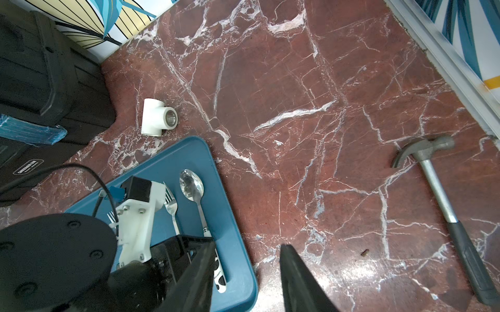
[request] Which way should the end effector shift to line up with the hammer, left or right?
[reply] Right.
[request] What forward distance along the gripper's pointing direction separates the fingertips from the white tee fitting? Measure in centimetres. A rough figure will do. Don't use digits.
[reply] Twenty-four centimetres.
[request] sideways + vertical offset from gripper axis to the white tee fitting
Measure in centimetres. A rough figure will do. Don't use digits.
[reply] Sixteen centimetres left, zero centimetres up.
